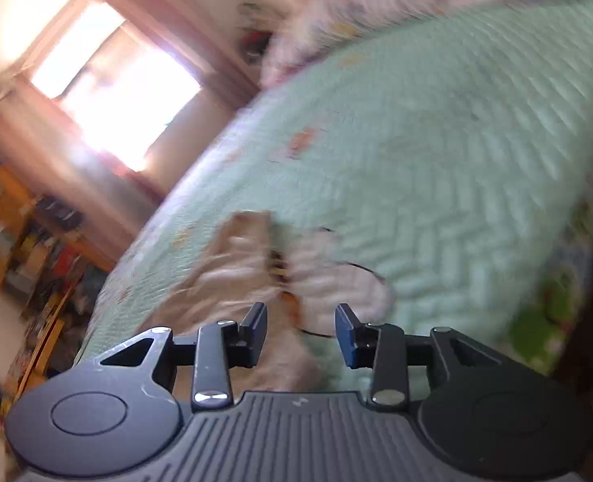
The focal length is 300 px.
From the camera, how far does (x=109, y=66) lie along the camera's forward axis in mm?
2064

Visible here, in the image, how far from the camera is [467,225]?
14.4 centimetres

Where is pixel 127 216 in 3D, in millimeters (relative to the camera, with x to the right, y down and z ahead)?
(-1440, -204, 2289)

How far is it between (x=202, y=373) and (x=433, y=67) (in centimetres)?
35.6

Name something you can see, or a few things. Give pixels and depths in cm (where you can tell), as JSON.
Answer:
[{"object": "bright window", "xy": [111, 83]}, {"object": "cream trousers", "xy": [236, 265]}, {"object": "bed", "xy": [442, 156], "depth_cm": 19.0}]

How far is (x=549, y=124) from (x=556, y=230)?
0.080 meters

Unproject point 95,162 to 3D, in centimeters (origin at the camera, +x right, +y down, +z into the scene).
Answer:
(-179.3, -68.8, 219.2)

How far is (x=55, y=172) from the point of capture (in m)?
1.934

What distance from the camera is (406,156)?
224 mm

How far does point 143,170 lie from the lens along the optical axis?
238.7 centimetres

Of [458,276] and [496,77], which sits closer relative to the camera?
[458,276]

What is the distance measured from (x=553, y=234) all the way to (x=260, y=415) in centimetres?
13.6

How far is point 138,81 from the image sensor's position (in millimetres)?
2194

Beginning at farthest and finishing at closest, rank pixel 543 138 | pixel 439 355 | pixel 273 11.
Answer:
1. pixel 273 11
2. pixel 543 138
3. pixel 439 355

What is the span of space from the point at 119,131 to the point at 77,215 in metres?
0.851

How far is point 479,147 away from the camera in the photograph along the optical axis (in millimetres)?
166

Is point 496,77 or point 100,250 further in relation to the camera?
point 100,250

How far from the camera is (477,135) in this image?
0.173m
